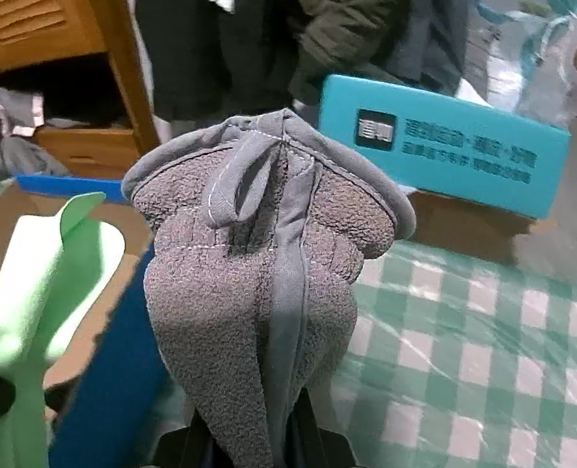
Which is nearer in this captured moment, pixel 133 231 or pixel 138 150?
pixel 133 231

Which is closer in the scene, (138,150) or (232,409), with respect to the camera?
(232,409)

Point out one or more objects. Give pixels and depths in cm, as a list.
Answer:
- green cloth [29, 322]: 13.4 cm
- green-checked table [530, 368]: 31.4 cm
- teal carton [445, 153]: 49.3 cm
- grey fleece glove [263, 270]: 9.1 cm

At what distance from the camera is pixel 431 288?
0.365 m

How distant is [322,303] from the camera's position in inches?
3.60

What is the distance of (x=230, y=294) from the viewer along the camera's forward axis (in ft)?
0.289

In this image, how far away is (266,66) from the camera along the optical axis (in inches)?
22.21

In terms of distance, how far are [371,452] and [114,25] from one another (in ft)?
2.642

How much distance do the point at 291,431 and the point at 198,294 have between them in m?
0.039

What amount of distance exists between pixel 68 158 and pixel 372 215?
104.3 centimetres

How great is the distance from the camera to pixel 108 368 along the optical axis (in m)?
0.231

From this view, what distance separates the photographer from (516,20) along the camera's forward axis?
1.302ft

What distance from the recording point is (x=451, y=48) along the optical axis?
440 millimetres

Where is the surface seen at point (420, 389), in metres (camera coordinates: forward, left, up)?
(0.313, -0.116, -0.129)

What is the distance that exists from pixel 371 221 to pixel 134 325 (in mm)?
211

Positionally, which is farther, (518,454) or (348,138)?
(348,138)

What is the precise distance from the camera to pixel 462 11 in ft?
1.300

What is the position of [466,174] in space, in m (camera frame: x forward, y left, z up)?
(0.499, -0.237, 0.086)
